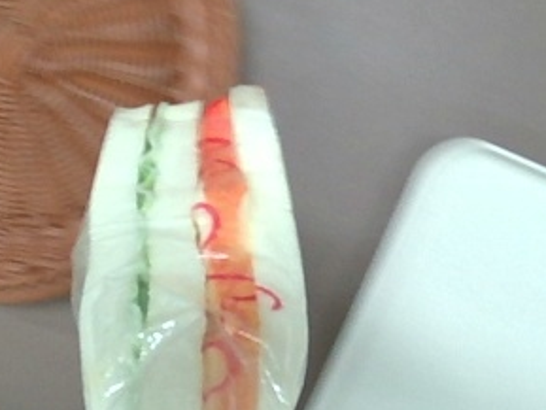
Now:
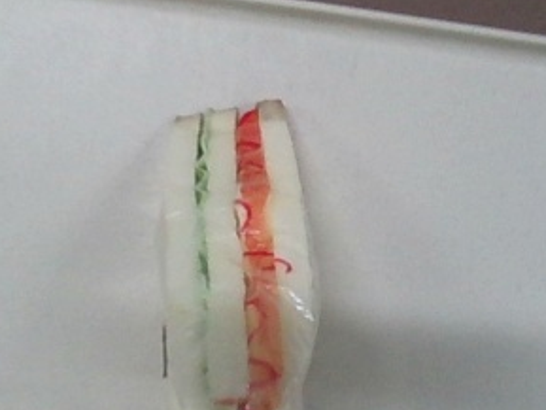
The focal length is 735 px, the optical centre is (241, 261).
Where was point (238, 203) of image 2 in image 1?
moved
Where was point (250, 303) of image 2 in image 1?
moved
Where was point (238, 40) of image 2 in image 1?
out of view
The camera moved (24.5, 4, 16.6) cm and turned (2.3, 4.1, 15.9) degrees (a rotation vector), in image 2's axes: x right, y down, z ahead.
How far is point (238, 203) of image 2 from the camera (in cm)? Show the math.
In image 1: it moved, so can't triangulate
Estimated depth ≈ 26.5 cm
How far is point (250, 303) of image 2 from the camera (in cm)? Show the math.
In image 1: it moved, so can't triangulate
Estimated depth ≈ 23.8 cm
